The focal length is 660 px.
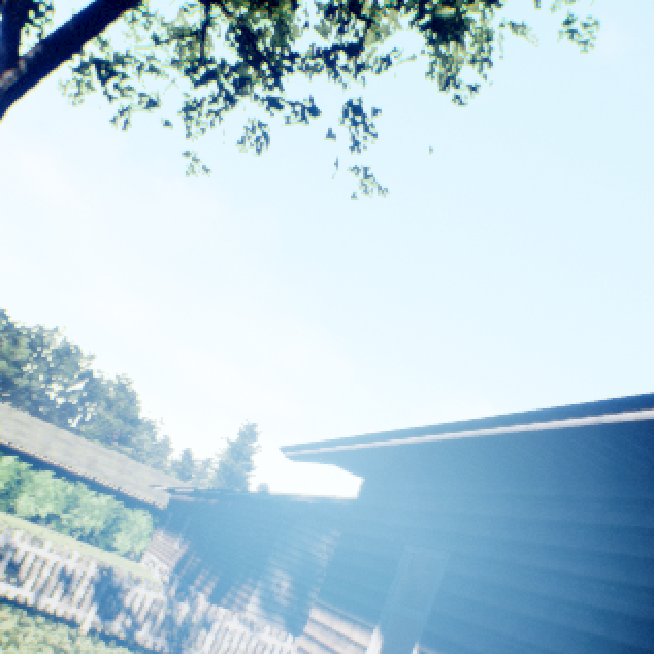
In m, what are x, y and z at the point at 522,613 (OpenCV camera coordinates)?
(1.83, 2.69, 5.79)

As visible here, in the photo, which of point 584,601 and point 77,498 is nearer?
point 584,601

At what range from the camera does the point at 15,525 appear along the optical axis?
29.2 metres

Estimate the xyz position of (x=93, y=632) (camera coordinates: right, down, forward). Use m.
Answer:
(-4.82, 6.35, 12.65)

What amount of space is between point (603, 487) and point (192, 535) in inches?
942

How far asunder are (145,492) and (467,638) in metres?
36.9

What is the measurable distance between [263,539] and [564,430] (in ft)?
50.7

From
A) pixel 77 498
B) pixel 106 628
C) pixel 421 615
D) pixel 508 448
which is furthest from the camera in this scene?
pixel 77 498

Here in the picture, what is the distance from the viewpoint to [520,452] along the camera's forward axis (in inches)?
241

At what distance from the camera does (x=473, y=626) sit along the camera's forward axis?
20.6ft

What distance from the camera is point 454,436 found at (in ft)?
19.9

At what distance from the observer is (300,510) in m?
18.3

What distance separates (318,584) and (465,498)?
1190cm

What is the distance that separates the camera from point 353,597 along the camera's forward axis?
867 cm

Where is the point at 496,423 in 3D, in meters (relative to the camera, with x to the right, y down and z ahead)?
(1.42, 0.86, 5.51)

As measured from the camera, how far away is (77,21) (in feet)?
41.7

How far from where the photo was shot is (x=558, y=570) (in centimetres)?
572

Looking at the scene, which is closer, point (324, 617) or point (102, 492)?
point (324, 617)

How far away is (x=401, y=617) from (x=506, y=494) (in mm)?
4161

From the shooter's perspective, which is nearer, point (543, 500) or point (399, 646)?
point (543, 500)

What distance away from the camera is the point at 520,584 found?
19.8ft

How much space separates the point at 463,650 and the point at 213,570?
17.2 meters

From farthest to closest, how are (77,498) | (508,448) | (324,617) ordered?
(77,498)
(324,617)
(508,448)
